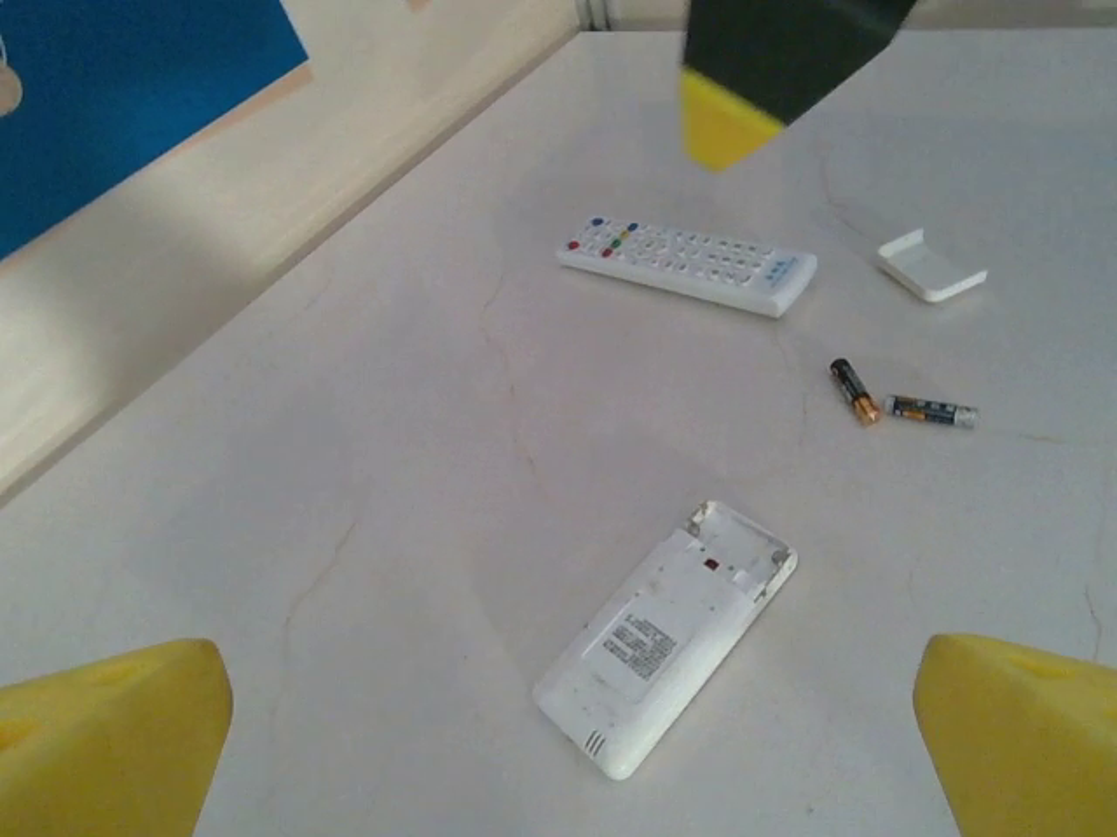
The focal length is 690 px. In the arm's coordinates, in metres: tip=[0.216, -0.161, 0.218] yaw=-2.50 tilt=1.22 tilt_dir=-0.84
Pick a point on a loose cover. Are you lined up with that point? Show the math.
Loose cover: at (929, 265)
Spot straight below the gripper: below the picture
Error right in the picture ≈ 0.177 m
Error up in the picture ≈ 0.314 m
Picture right, in the arm's axes = (cos(yaw), sin(yaw)) = (cos(-2.50), sin(-2.50)) = (-0.801, -0.598)
Picture up, in the arm's axes = (-sin(yaw), cos(yaw)) = (0.598, -0.801)
Move = error right · picture right + error up · picture up = 0.177 · (-0.801, -0.598) + 0.314 · (0.598, -0.801) = (0.046, -0.357) m
New position = tip + move = (0.216, -0.161) + (0.046, -0.357) = (0.262, -0.518) m
Length of the move = √(0.046² + (-0.357)²) = 0.360 m
Lined up (within 0.02 m)? 0.360 ≥ 0.02, so no
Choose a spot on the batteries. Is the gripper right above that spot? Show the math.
Batteries: at (894, 401)
Spot straight below the gripper: below the picture
Error right in the picture ≈ 0.123 m
Error up in the picture ≈ 0.209 m
Picture right, in the arm's axes = (cos(yaw), sin(yaw)) = (cos(-2.50), sin(-2.50)) = (-0.801, -0.598)
Picture up, in the arm's axes = (-sin(yaw), cos(yaw)) = (0.598, -0.801)
Move = error right · picture right + error up · picture up = 0.123 · (-0.801, -0.598) + 0.209 · (0.598, -0.801) = (0.026, -0.241) m
New position = tip + move = (0.216, -0.161) + (0.026, -0.241) = (0.242, -0.402) m
Length of the move = √(0.026² + (-0.241)²) = 0.242 m
Lined up (within 0.02 m)? 0.242 ≥ 0.02, so no
